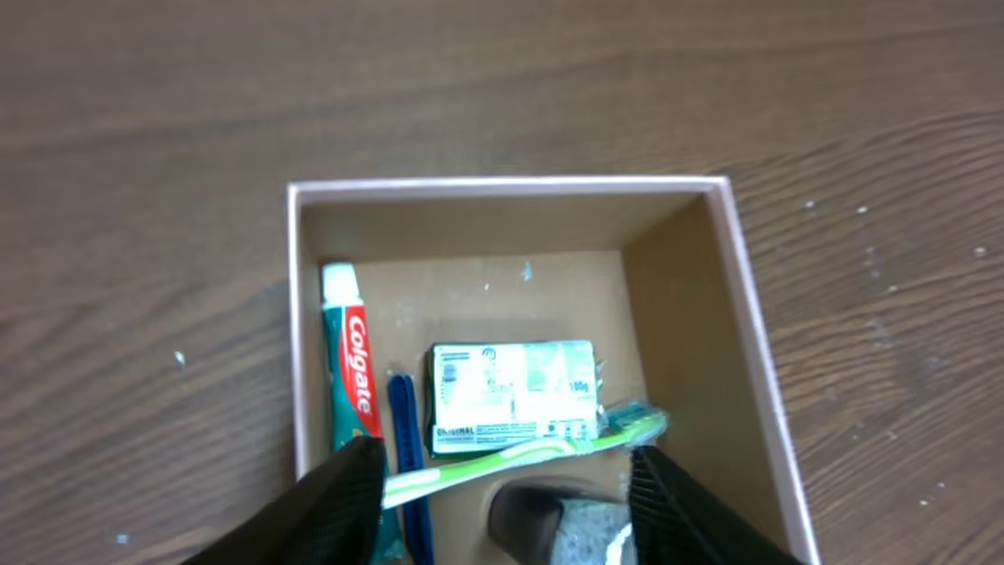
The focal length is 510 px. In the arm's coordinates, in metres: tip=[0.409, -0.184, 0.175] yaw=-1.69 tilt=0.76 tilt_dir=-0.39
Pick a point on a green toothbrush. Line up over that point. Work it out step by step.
Green toothbrush: pixel (636, 421)
Spot straight below the gripper: (416, 439)
Offset right in the image ≈ 0.116 m
Offset up in the image ≈ 0.010 m
Image right, in the arm's axes = (cos(yaw), sin(yaw)) = (cos(-1.69), sin(-1.69)) = (-0.119, -0.993)
Image up, in the arm's axes = (-sin(yaw), cos(yaw)) = (0.993, -0.119)
Move = offset right × image right + offset up × image up = 0.116 × (-0.119, -0.993) + 0.010 × (0.993, -0.119) = (-0.004, -0.116) m
Target = tip + move = (0.409, -0.184) + (-0.004, -0.116) = (0.405, -0.300) m
Length of the move = √((-0.004)² + (-0.116)²) = 0.116 m
Lined up before the move (within 0.02 m)? 0.116 ≥ 0.02, so no
